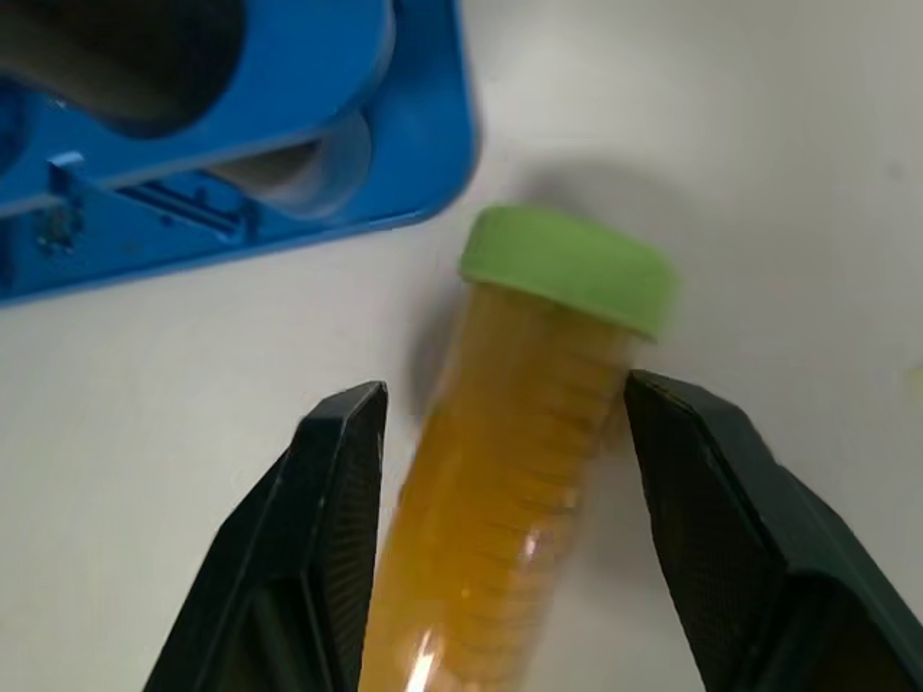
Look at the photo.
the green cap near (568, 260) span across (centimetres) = 1.3
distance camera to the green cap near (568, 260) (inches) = 3.3
